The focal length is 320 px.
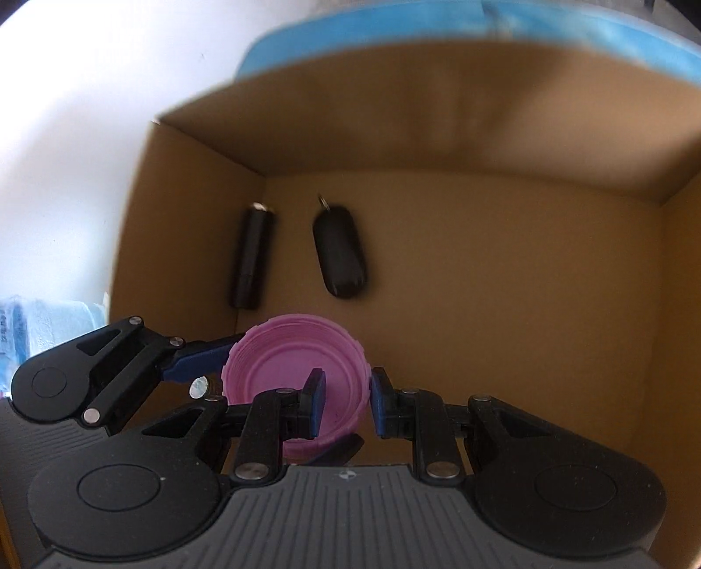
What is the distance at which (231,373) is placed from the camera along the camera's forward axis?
0.441 feet

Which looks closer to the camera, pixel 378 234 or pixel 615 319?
pixel 615 319

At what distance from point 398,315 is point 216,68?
948 millimetres

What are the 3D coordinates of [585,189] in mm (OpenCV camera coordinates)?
(145, -67, 155)

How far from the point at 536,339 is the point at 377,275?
4.28 inches

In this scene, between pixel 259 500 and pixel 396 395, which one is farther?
pixel 396 395

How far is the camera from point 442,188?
19.5 centimetres

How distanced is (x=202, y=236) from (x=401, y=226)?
13.2 centimetres

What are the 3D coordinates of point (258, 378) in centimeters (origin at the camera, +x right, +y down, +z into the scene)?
(-4.3, 3.7, 14.3)

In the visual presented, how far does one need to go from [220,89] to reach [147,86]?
2.463ft

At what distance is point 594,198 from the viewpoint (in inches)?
6.01

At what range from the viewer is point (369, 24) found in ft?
0.760

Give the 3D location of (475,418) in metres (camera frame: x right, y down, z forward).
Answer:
(0.034, 0.033, 0.080)

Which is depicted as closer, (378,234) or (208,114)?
(208,114)

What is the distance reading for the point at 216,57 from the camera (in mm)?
690

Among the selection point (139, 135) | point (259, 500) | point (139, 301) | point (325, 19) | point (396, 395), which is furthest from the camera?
point (139, 135)

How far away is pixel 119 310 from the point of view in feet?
0.508

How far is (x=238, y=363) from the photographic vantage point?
0.138 metres

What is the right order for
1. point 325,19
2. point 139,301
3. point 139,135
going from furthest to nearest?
point 139,135, point 325,19, point 139,301

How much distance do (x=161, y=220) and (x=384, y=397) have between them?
0.163m

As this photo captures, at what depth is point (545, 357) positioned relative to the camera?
165 millimetres

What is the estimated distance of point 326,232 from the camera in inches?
8.39

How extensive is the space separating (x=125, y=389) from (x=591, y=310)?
250mm
